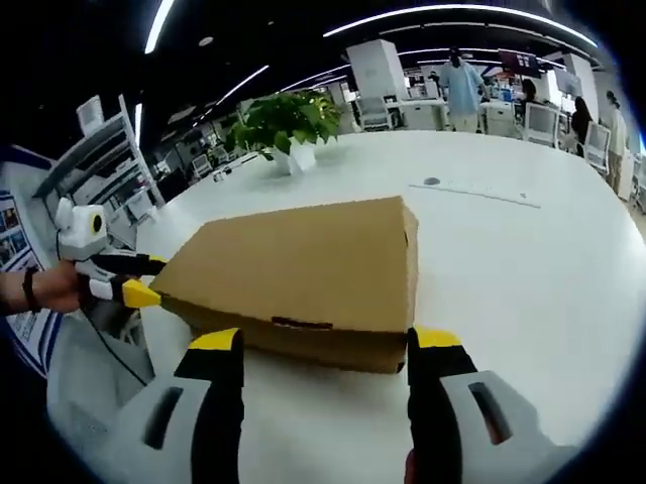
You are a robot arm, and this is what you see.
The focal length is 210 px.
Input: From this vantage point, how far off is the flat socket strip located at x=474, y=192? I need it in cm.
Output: 33.5 centimeters
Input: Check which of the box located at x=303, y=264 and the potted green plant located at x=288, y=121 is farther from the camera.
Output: the potted green plant
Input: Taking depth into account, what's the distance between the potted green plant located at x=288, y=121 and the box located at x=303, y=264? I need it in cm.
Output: 55.0 centimeters
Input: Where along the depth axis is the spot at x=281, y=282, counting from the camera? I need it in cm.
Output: 15.0 centimeters
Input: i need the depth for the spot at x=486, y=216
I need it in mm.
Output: 274 millimeters
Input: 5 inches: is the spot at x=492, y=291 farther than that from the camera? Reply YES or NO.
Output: YES
